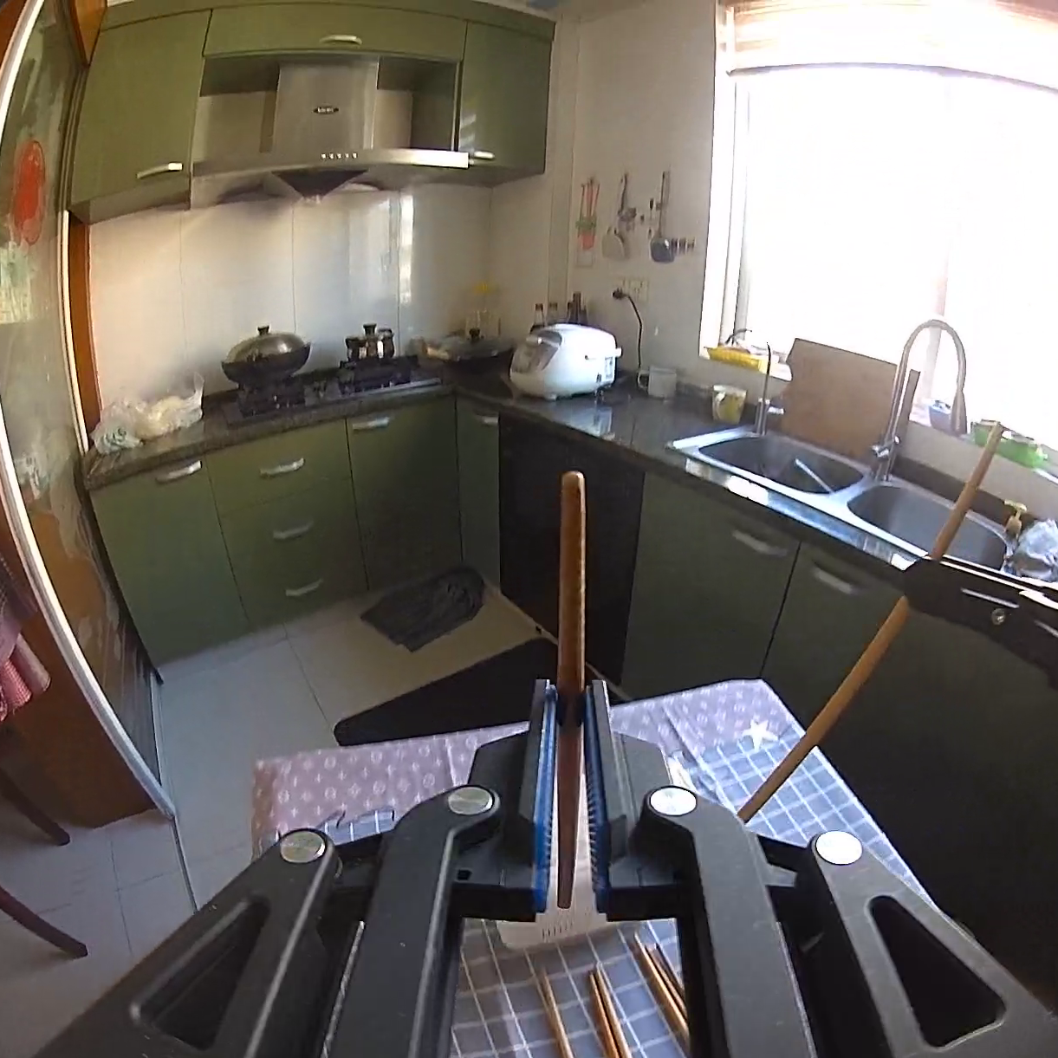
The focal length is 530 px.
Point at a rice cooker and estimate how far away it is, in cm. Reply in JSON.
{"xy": [567, 359], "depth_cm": 148.7}
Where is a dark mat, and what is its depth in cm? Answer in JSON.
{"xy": [431, 607], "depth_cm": 195.6}
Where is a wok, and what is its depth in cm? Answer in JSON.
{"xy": [268, 354], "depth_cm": 141.5}
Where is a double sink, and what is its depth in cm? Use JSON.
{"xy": [832, 477], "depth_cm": 114.4}
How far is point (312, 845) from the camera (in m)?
0.066
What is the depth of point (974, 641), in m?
0.670
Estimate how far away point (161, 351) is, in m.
1.418
